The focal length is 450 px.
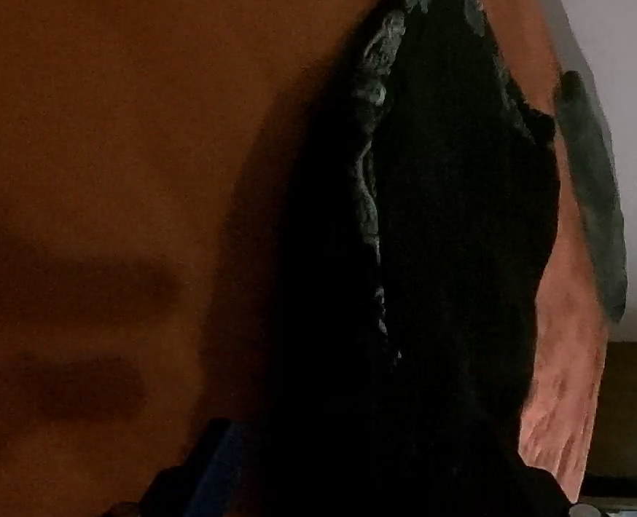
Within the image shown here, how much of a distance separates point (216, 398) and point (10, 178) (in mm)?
115

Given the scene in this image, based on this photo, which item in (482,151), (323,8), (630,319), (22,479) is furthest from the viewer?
(630,319)

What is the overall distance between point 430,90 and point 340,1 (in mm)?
90

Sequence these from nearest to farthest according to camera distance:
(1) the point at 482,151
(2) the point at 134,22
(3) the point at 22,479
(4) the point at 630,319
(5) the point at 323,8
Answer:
(3) the point at 22,479 < (2) the point at 134,22 < (5) the point at 323,8 < (1) the point at 482,151 < (4) the point at 630,319

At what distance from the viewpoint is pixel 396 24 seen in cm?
27.1

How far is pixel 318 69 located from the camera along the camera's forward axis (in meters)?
0.239

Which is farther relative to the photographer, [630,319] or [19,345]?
[630,319]

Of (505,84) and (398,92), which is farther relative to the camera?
(505,84)

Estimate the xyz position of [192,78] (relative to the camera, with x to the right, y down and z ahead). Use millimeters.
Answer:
(-55, -78, 177)

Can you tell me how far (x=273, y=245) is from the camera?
20.5 cm

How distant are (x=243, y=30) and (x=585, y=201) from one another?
2.641 ft

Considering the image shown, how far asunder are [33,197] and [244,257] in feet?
0.307

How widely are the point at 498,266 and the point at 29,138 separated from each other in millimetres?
326

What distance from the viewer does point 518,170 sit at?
0.427m

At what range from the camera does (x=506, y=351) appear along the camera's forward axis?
1.061 ft

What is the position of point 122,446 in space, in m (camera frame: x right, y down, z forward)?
(-0.072, 0.065, 0.139)

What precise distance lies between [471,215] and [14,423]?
0.998ft

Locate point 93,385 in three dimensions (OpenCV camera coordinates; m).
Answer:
(-0.078, 0.041, 0.136)

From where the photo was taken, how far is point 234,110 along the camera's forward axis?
193 millimetres

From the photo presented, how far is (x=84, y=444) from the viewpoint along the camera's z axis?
129mm

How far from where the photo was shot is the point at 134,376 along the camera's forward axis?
0.485 feet

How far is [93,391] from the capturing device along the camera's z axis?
13.5 centimetres

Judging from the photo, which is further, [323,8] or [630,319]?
[630,319]
